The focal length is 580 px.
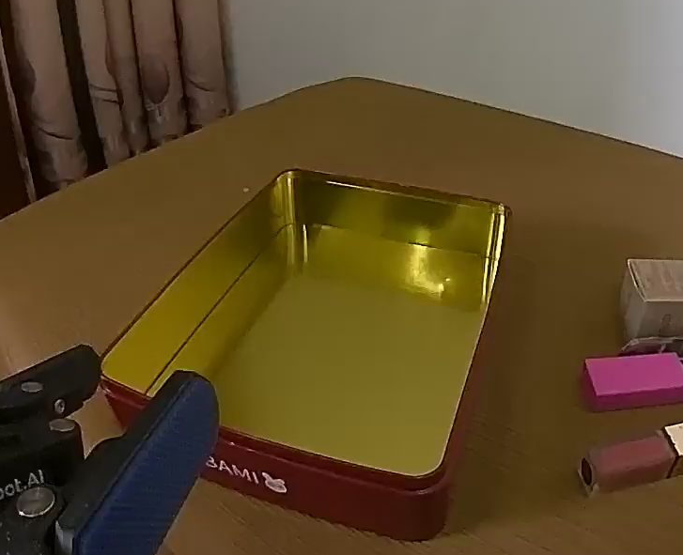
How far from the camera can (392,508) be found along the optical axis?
0.243 meters

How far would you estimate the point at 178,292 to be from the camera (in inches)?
14.49

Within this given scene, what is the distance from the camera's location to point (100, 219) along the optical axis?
54.3 cm

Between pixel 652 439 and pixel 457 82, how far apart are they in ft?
1.910

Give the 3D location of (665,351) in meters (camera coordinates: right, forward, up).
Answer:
(0.200, 0.321, -0.052)

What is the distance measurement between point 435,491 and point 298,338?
0.610 ft

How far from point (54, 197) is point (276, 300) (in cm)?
32.7

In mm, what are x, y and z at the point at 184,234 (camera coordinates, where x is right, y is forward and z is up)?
(-144, 516, 36)

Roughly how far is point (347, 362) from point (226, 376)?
8.0 centimetres

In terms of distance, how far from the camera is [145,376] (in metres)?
0.331

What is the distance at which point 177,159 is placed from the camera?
63.9 centimetres

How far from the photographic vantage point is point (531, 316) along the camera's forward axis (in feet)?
1.245

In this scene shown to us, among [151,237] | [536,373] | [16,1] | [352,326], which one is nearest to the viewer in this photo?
[536,373]

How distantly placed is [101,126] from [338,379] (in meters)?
0.836

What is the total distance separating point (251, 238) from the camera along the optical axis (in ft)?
1.467

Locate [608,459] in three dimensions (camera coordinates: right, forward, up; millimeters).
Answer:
(130, 262, -97)

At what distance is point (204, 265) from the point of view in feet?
1.296

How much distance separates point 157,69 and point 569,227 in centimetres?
84.1

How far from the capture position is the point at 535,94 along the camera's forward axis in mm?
656

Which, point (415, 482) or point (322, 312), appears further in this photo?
point (322, 312)

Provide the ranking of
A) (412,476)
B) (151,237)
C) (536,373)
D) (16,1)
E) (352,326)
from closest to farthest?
1. (412,476)
2. (536,373)
3. (352,326)
4. (151,237)
5. (16,1)

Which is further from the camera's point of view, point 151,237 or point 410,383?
point 151,237

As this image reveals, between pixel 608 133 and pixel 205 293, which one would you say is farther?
pixel 608 133
